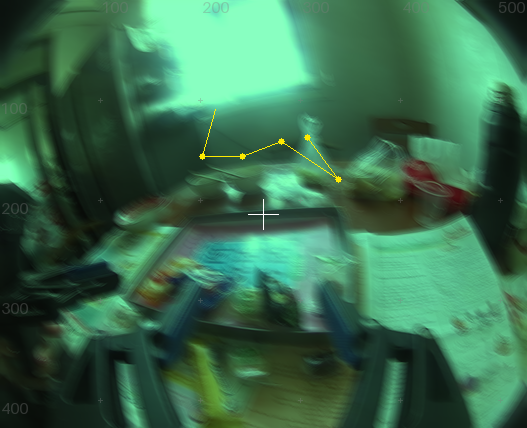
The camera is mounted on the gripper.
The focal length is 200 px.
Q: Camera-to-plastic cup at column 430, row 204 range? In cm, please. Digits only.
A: 27.0
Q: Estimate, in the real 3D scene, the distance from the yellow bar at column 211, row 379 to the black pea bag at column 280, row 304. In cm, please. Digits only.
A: 10.1
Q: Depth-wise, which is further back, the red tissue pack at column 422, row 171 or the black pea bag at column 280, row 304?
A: red tissue pack
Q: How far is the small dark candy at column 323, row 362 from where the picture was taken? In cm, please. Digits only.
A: 14.6
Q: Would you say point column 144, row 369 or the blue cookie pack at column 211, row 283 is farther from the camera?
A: blue cookie pack at column 211, row 283
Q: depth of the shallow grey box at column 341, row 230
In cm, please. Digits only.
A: 30.1
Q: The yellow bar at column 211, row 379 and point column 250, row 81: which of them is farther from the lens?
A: point column 250, row 81
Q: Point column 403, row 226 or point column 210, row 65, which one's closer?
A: point column 403, row 226
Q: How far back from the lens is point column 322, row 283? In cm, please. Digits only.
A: 11.2
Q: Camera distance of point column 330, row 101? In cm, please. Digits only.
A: 103.1
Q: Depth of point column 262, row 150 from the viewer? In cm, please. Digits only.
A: 133.2
